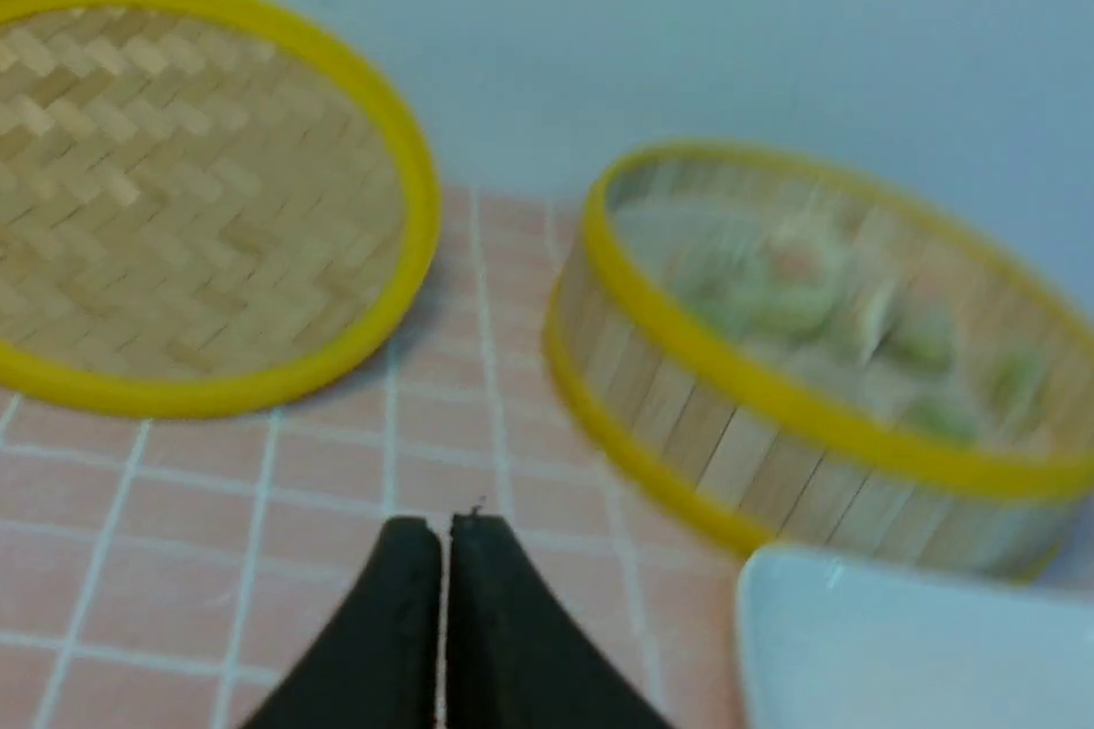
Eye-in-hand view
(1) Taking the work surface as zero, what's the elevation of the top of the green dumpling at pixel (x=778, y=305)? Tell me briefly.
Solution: Its top is 6.0 cm up.
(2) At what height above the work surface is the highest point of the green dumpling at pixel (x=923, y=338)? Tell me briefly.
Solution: It reaches 4.9 cm.
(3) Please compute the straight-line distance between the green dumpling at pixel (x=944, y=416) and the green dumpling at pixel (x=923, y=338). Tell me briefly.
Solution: My estimate is 4.7 cm.
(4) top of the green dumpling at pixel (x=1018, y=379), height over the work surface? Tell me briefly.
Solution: Its top is 5.5 cm up.
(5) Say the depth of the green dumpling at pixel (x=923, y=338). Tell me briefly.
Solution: Roughly 52.7 cm.
